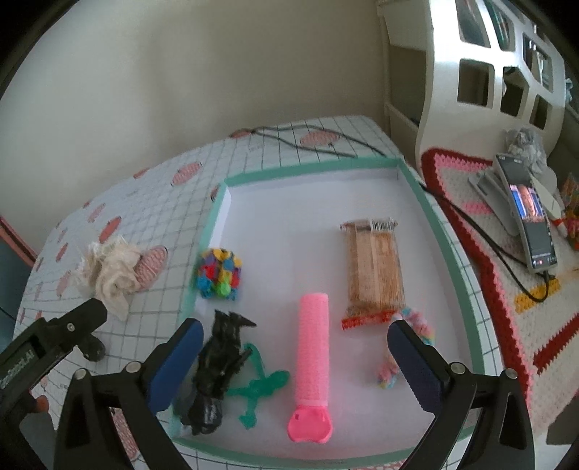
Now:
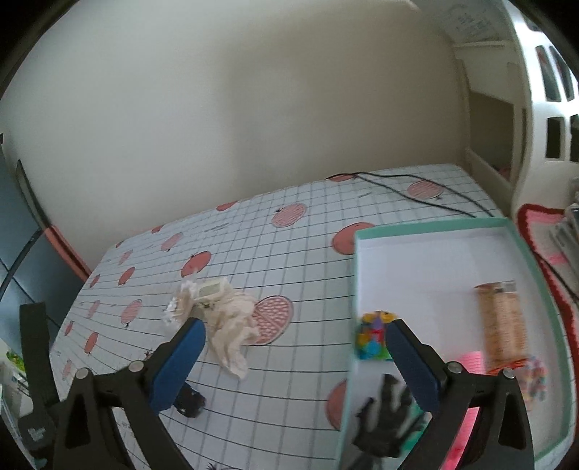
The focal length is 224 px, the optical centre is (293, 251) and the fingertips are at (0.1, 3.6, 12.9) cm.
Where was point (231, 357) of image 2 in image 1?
[117, 303]
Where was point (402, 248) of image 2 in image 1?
[271, 192]
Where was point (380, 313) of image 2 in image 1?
[214, 251]
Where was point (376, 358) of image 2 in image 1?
[214, 296]
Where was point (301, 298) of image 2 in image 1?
[175, 246]
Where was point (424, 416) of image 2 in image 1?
[246, 354]
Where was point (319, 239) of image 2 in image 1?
[202, 192]
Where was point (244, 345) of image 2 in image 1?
[130, 293]
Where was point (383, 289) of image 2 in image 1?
[241, 231]
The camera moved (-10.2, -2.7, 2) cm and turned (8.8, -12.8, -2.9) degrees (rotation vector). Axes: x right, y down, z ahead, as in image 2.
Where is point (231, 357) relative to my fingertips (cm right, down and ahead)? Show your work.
In image 1: (117, 303)
Lens distortion: too large to triangulate
Depth ≈ 21.9 cm
Right of the camera ≈ -6.7 cm
Down from the camera ≈ 11.6 cm
From the fingertips = (right, down, depth) − fingertips = (-6.7, 11.6, 21.9) − (0.1, 3.6, 12.9) = (-6.8, 8.0, 9.0) cm
Would the fingertips close on that exact spot? no
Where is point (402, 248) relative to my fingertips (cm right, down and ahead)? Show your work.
In image 1: (271, 192)
Lens distortion: too large to triangulate
Depth ≈ 26.1 cm
Right of the camera ≈ 14.0 cm
Down from the camera ≈ -0.4 cm
From the fingertips = (right, down, depth) − fingertips = (14.0, -0.4, 26.1) − (0.1, 3.6, 12.9) = (13.9, -4.0, 13.2) cm
Would the fingertips close on that exact spot? no
